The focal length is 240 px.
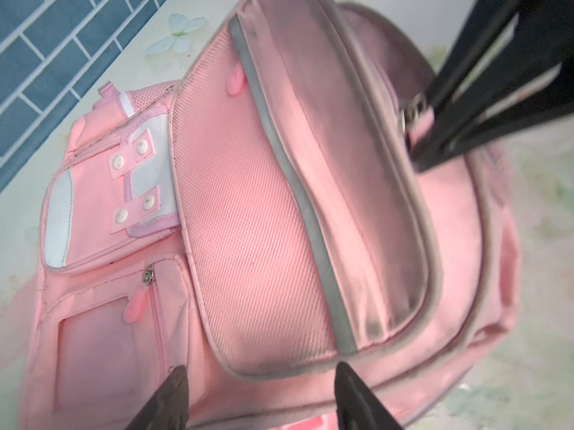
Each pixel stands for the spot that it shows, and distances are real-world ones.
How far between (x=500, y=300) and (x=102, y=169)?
0.962 feet

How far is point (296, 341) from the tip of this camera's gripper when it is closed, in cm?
2.7

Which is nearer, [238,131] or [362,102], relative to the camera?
[362,102]

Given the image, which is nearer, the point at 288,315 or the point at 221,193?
the point at 288,315

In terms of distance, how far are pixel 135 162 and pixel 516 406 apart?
35.3 cm

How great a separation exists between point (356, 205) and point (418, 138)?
0.116 ft

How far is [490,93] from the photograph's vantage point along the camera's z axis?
9.4 centimetres

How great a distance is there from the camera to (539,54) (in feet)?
0.29

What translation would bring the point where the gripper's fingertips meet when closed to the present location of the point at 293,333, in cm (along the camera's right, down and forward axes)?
(1.4, -0.4, 2.4)

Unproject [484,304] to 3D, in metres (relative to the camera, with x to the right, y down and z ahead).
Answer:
(0.088, 0.038, 0.116)

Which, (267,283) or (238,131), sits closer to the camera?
(267,283)

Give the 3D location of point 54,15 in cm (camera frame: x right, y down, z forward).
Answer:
(-36.3, -29.0, 35.8)

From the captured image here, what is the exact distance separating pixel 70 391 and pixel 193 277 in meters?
0.13

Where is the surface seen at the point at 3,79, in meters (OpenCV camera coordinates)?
(-0.411, -0.185, 0.318)

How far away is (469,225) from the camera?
119mm

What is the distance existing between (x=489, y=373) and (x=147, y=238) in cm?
28.9

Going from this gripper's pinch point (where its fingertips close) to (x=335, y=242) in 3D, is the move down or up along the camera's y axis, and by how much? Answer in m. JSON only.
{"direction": "up", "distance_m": 0.045}

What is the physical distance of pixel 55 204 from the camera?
19.9 cm

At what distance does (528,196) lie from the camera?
10.43 inches

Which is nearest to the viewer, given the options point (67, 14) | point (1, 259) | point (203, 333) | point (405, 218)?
point (405, 218)

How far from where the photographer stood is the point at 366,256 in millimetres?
111

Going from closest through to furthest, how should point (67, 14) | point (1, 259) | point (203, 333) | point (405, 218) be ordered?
point (405, 218) → point (203, 333) → point (1, 259) → point (67, 14)

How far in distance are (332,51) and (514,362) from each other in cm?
25.6

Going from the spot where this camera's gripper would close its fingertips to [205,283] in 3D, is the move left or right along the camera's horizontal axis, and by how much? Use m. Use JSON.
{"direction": "left", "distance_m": 0.040}

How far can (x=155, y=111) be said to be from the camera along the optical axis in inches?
7.86

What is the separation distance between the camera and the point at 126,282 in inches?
6.83

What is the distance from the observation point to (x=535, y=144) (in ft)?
0.94
